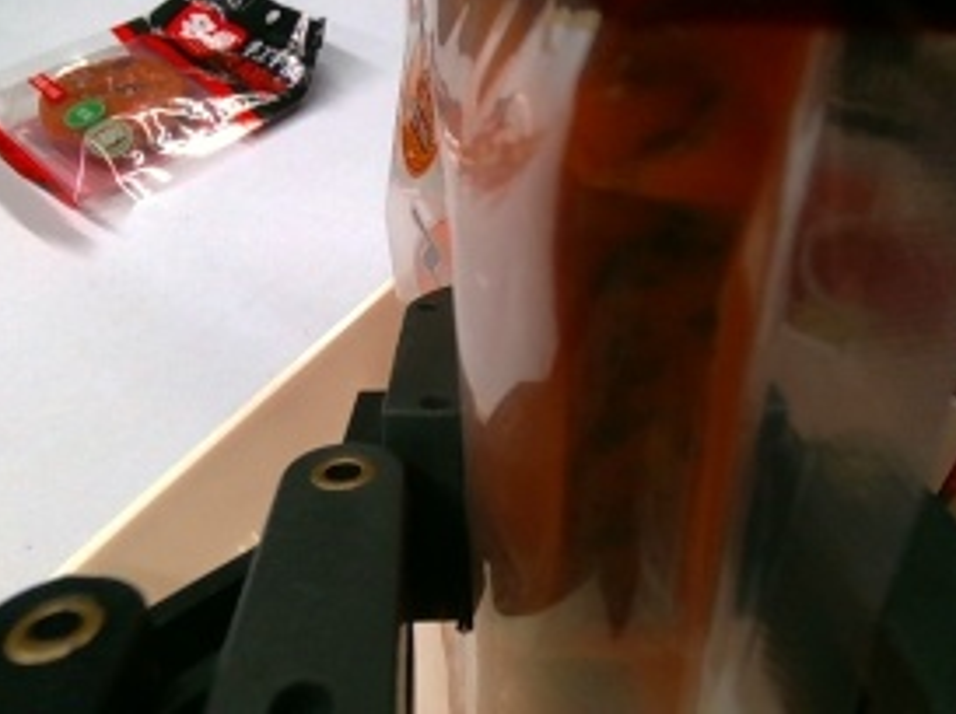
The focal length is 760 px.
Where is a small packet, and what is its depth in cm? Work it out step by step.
Location: (141, 96)
Edge pixels: (8, 162), (322, 24)
Apparent size = sqrt((322 - 8)^2 + (162 - 24)^2) = 343 px
Physical size: about 14.5 cm
Distance from the camera = focal length * physical size / apparent size = 760 * 14.5 / 343 = 32.1 cm
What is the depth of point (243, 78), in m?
0.35
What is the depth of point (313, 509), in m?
0.07
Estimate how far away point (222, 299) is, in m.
0.27
